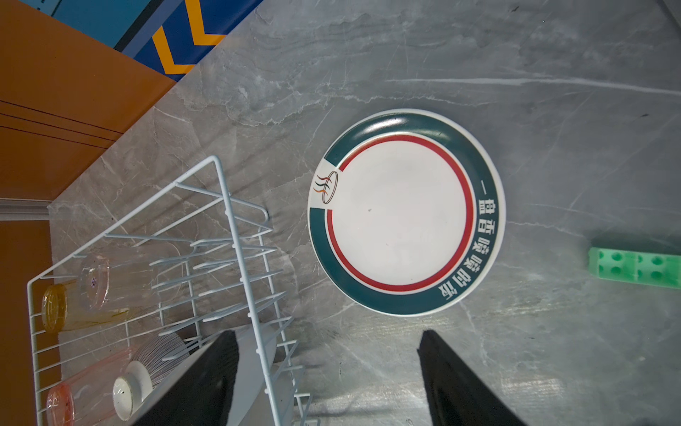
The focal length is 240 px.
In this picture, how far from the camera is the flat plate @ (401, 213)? 23.8 centimetres or so.
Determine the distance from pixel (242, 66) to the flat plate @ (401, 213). Around 30.6 centimetres.
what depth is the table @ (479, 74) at Close to 22.1 centimetres.
